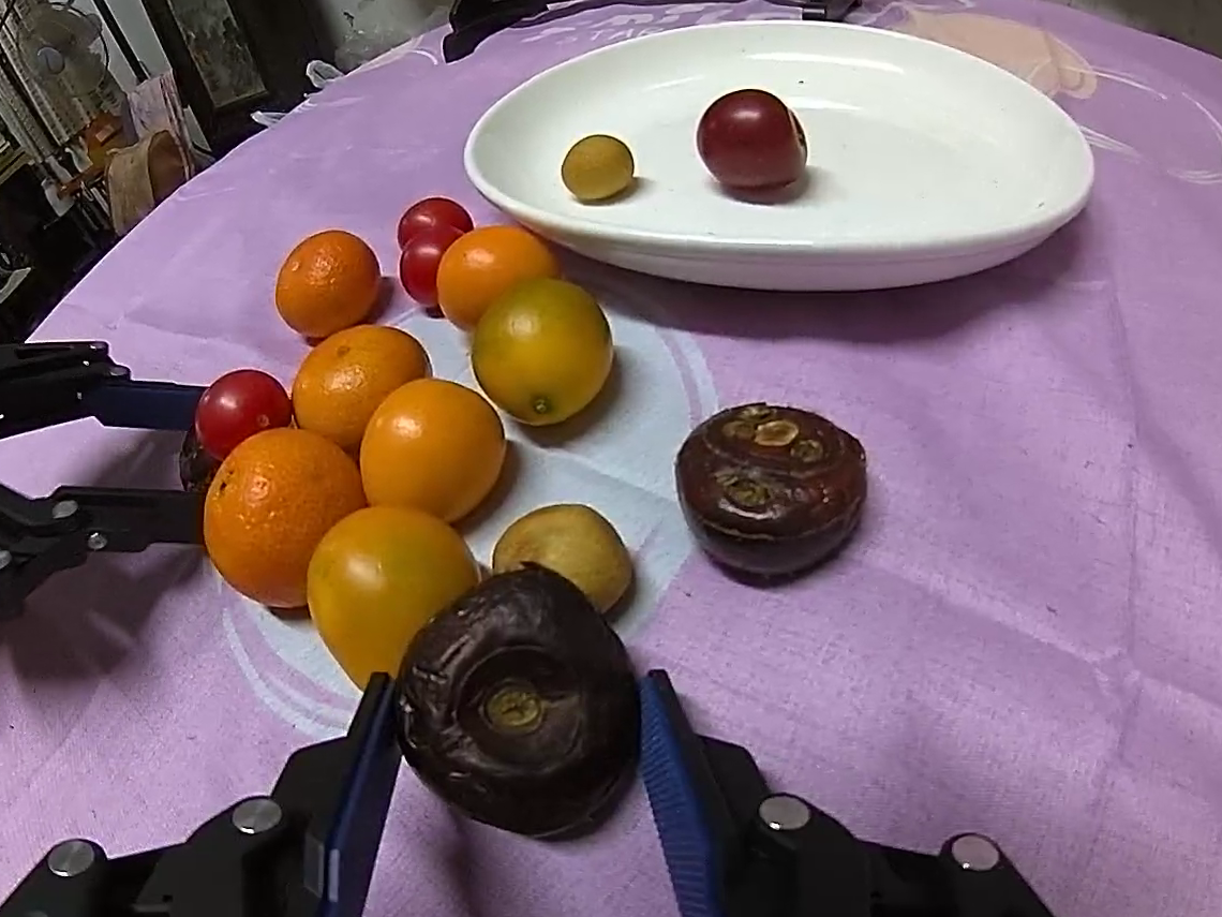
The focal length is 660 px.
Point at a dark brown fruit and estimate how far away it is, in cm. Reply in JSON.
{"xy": [518, 710], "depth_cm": 10.5}
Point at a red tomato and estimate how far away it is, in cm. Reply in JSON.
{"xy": [243, 404], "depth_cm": 16.6}
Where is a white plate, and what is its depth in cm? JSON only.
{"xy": [940, 167], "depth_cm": 19.3}
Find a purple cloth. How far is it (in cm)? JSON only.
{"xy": [1054, 477], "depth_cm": 11.6}
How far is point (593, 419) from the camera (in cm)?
17.4
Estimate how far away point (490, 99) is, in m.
0.366
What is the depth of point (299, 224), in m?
0.326
